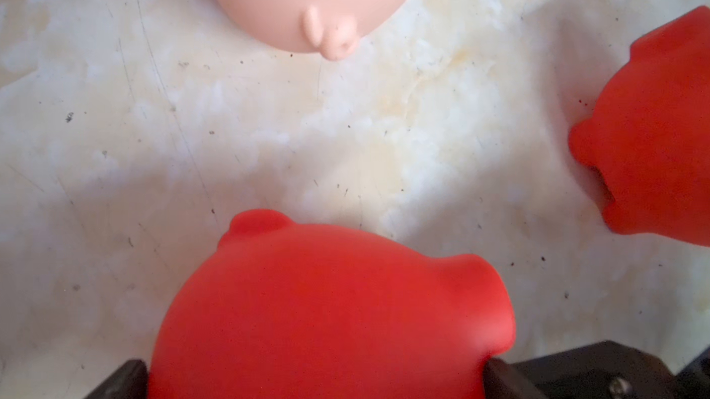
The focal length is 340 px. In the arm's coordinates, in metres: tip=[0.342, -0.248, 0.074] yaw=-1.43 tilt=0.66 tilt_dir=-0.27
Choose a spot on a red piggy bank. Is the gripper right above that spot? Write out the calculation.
Red piggy bank: at (328, 339)
Spot straight below the gripper: (311, 378)
Error right in the picture: about -0.002 m
Error up in the picture: about 0.015 m
Picture right, in the arm's axes = (cos(yaw), sin(yaw)) = (cos(-1.43), sin(-1.43)) = (0.140, -0.990)
Picture up, in the arm's axes = (-sin(yaw), cos(yaw)) = (0.990, 0.140)
Move = error right * picture right + error up * picture up = -0.002 * (0.140, -0.990) + 0.015 * (0.990, 0.140) = (0.015, 0.004) m
Target = tip + move = (0.342, -0.248) + (0.015, 0.004) = (0.357, -0.244) m
Length of the move = sqrt(0.015^2 + 0.004^2) = 0.016 m
Lined up (within 0.02 m)? 0.016 < 0.02, so yes
